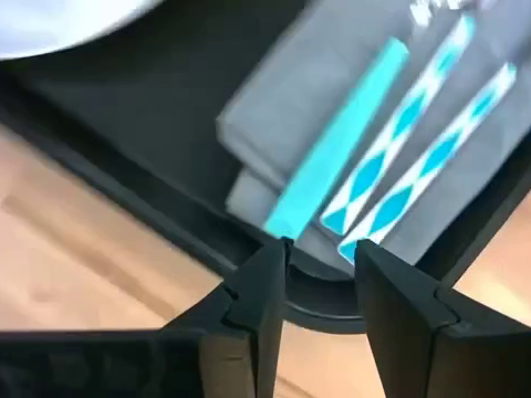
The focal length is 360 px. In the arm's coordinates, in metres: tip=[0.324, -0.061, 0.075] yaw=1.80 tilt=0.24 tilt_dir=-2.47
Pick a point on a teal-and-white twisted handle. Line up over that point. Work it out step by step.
Teal-and-white twisted handle: pixel (382, 217)
Spot straight below the gripper: (330, 215)
Offset right in the picture ~ 0.025 m
Offset up in the picture ~ -0.001 m
Picture right, in the arm's axes = (cos(yaw), sin(yaw)) = (cos(1.80), sin(1.80)) = (-0.227, 0.974)
Picture up, in the arm's axes = (-sin(yaw), cos(yaw)) = (-0.974, -0.227)
Move = offset right * picture right + offset up * picture up = 0.025 * (-0.227, 0.974) + (-0.001) * (-0.974, -0.227) = (-0.005, 0.025) m
New position = tip + move = (0.324, -0.061) + (-0.005, 0.025) = (0.319, -0.036) m
Distance to move = sqrt((-0.005)**2 + 0.025**2) = 0.025 m
Already lined up (within 0.02 m)? 0.025 >= 0.02, so no
